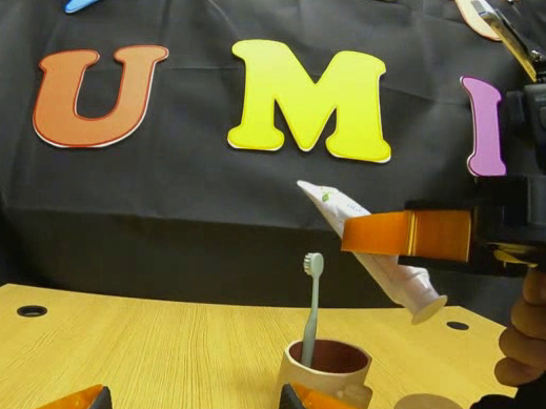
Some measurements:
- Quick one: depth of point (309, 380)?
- Close to 20.3 cm.
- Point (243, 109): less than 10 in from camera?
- No
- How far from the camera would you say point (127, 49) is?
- Roughly 61.9 cm.
